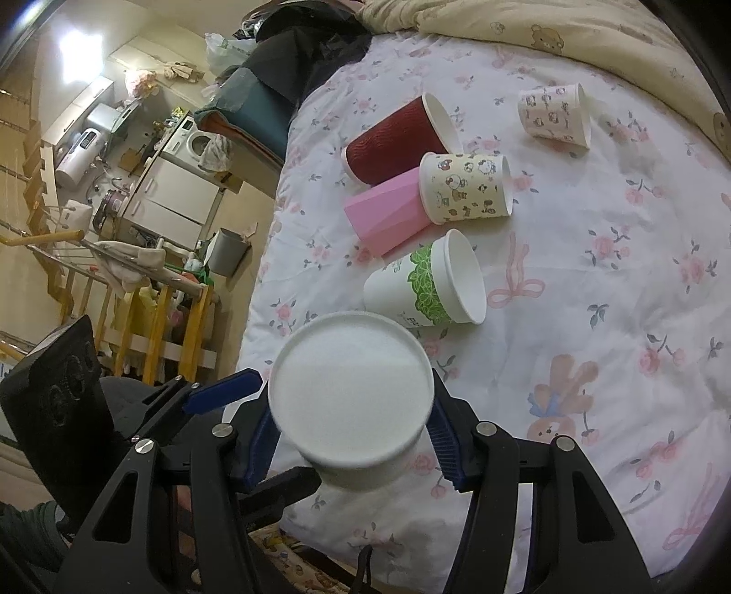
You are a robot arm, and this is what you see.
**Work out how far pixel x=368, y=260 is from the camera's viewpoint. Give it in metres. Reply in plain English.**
Pixel x=368, y=260 sits about 0.300 m away.

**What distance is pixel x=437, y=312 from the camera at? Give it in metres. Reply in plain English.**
0.185 m or so.

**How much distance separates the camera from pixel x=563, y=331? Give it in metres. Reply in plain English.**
Roughly 0.164 m from the viewpoint.

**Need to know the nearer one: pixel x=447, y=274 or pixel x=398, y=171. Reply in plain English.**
Pixel x=447, y=274, it seems.

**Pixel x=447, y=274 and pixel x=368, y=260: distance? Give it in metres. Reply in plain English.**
I'd say 0.142 m.

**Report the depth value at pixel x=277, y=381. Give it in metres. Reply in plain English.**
Roughly 0.085 m.

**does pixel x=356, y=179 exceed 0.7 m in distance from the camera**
No

